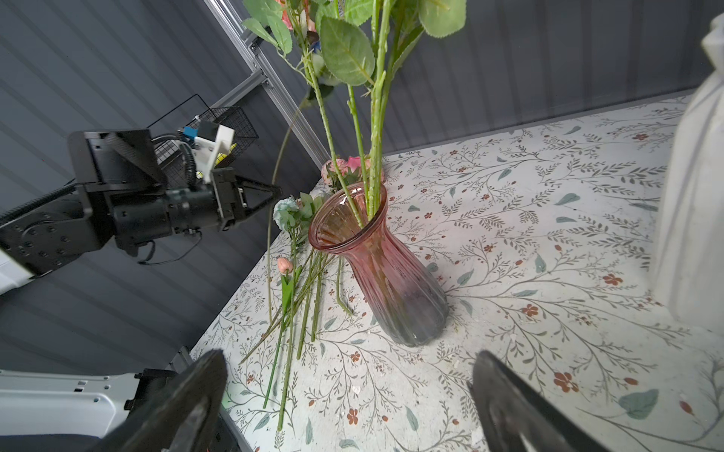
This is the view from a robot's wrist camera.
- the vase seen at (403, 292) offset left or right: right by 0.068 m
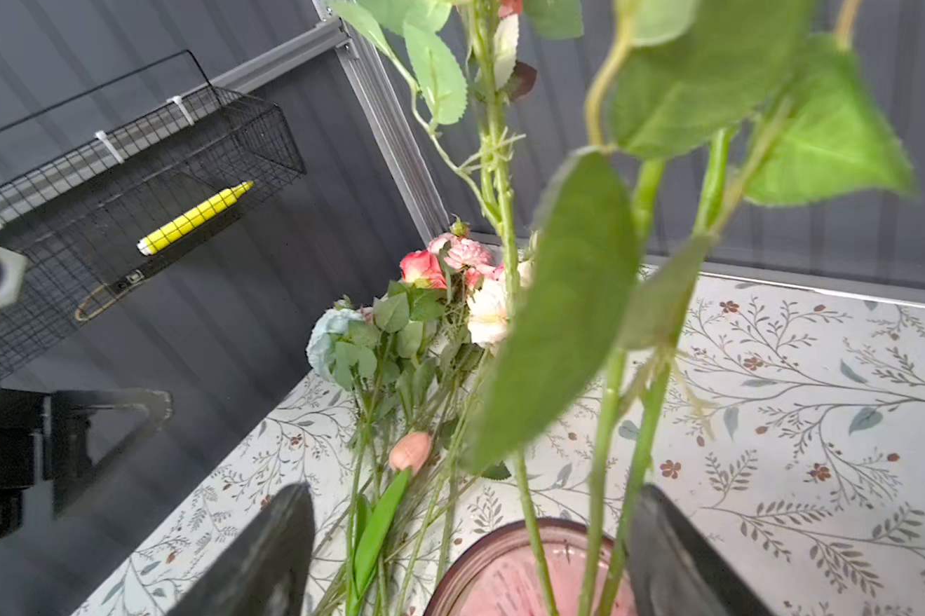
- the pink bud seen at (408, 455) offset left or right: left by 0.058 m
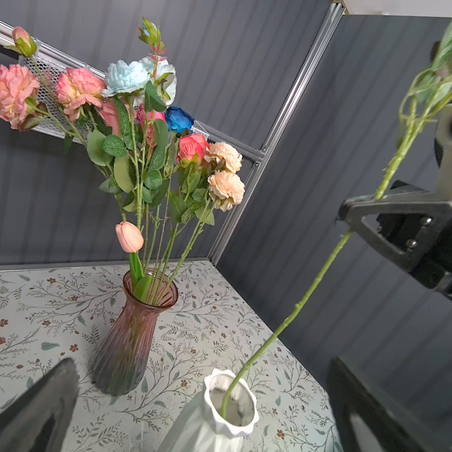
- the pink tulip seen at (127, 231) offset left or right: left by 0.105 m
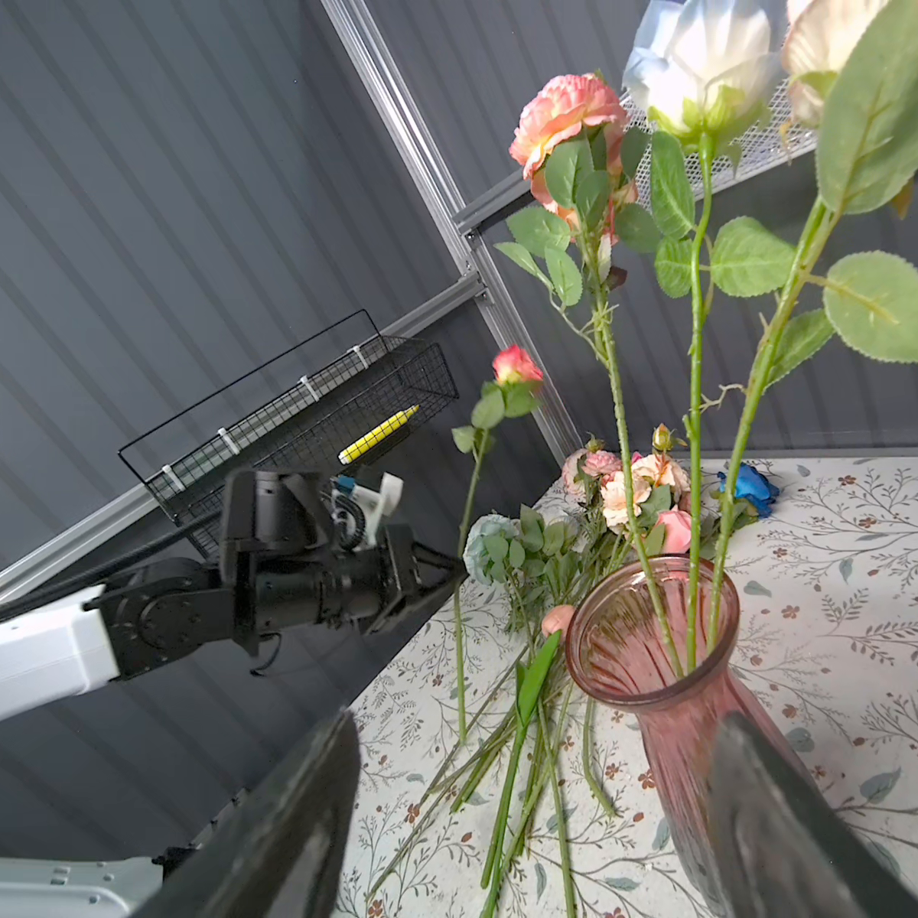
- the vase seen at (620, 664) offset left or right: right by 0.053 m
